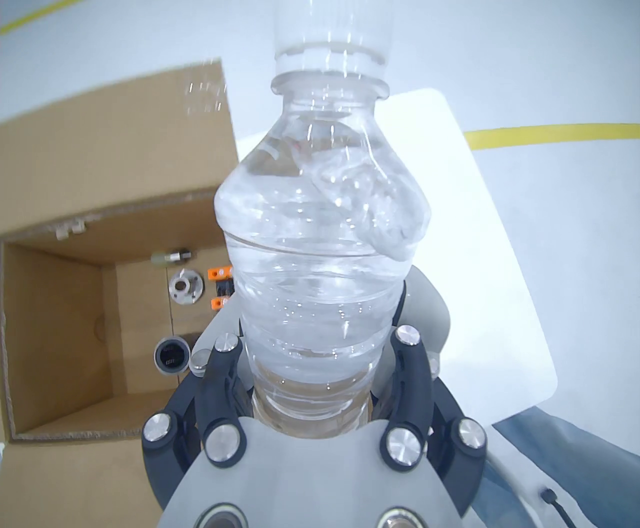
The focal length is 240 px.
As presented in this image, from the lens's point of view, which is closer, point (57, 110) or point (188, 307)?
point (57, 110)

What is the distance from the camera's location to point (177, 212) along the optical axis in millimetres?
270

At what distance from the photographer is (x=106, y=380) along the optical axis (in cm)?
36.8

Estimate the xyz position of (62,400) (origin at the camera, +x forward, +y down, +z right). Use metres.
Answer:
(0.283, 0.163, -0.309)

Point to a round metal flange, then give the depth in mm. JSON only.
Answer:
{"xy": [185, 288], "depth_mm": 396}

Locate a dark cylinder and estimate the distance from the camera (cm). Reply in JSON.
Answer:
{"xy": [171, 357], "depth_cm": 35.3}

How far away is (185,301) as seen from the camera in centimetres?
39.6

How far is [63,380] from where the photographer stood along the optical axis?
293mm

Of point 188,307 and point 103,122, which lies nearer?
point 103,122

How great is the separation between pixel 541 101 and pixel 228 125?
63.9cm

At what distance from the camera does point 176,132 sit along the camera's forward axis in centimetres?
23.4

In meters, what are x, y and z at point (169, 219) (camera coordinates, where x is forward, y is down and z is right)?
(0.282, -0.055, -0.169)

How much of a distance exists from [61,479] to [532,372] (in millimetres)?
639

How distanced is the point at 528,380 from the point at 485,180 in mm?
353

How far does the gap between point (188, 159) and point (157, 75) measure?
0.302 feet

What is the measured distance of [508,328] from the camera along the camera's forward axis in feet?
1.303

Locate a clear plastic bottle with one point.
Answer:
(320, 225)

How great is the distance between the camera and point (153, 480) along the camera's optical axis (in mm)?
77

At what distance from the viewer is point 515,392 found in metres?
0.388
